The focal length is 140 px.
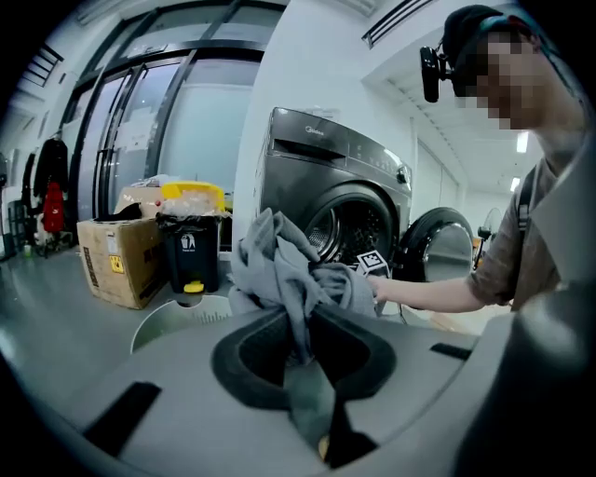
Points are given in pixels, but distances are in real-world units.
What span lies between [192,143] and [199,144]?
90 millimetres

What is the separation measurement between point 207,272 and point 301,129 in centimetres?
93.9

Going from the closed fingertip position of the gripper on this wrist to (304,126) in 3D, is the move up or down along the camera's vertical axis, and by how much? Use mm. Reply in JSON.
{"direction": "up", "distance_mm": 316}

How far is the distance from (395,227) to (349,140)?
36.1 centimetres

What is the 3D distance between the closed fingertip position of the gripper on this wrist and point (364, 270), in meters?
0.295

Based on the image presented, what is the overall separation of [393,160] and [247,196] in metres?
1.002

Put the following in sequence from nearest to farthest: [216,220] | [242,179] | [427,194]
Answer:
[216,220] → [242,179] → [427,194]

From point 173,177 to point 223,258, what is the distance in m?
0.897

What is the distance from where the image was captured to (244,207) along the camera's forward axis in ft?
3.535

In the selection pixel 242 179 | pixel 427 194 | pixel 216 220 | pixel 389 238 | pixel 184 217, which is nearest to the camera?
pixel 389 238

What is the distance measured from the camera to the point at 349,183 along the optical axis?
35.9 centimetres

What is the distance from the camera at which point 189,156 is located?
1098 millimetres

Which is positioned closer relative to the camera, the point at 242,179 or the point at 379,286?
the point at 379,286

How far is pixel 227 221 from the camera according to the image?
4.601 ft

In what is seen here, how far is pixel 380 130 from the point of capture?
1329 mm

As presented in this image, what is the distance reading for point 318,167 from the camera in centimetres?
31.3

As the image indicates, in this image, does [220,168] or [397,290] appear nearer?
[397,290]

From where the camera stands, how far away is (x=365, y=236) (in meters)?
0.736

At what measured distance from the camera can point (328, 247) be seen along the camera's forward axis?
93.1 cm

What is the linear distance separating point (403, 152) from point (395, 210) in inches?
75.33

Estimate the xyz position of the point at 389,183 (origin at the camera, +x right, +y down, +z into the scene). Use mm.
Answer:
(301, -176, 404)

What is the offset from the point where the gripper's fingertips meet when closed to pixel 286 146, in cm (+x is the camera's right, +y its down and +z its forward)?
(-3.7, -25.7, 17.8)

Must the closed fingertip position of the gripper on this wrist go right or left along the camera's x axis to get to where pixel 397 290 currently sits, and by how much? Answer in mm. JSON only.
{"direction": "right", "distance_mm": 231}

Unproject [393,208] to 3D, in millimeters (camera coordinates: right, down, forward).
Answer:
(337, -99, 443)

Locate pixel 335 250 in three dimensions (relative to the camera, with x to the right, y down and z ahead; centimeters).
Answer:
(24.9, 9.9, 93.6)

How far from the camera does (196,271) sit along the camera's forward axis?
0.770 metres

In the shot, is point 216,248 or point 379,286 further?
point 216,248
